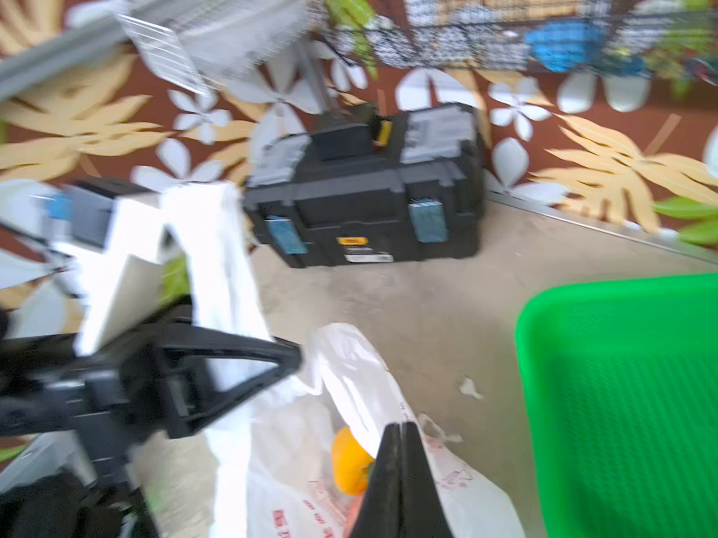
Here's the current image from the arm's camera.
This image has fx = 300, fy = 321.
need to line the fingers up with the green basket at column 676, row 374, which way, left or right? right
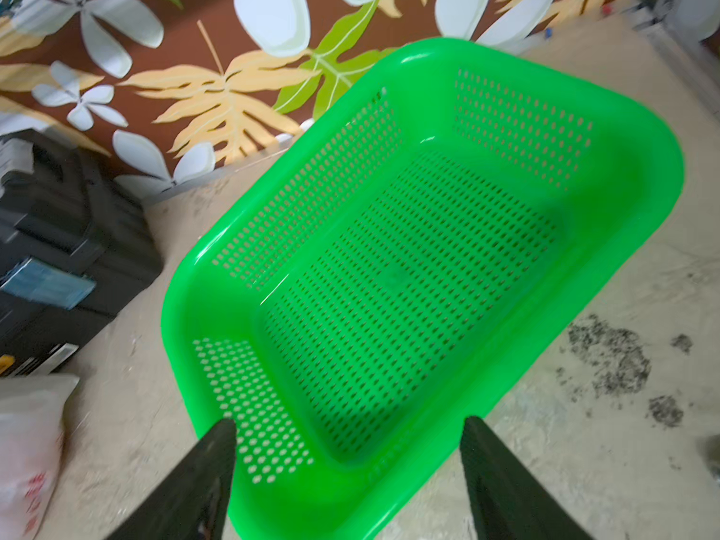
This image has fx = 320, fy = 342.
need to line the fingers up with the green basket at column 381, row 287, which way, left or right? right
